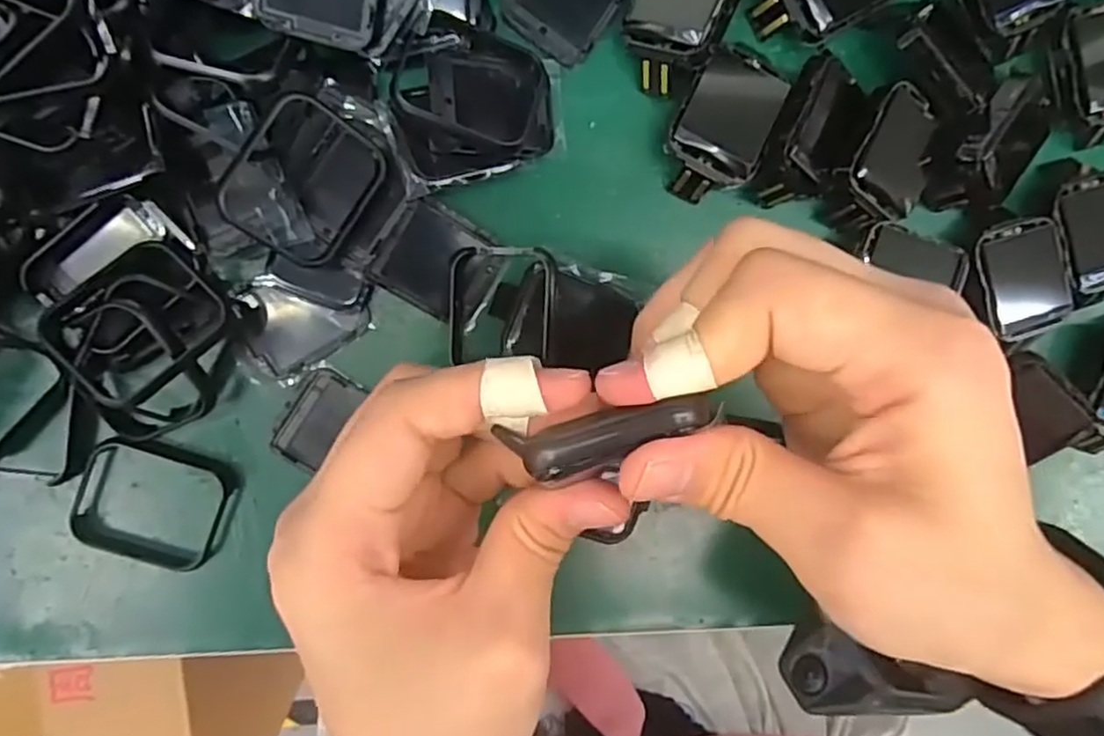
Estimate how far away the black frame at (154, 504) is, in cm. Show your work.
Edge pixels: (79, 481), (228, 523)
True size ≈ 5.0 cm
Apparent size = √((228 − 79)² + (523 − 481)²) = 155 px
Focal length ≈ 690 px
Distance from the camera = focal length × true size / apparent size = 690 × 5.0 / 155 = 22.3 cm
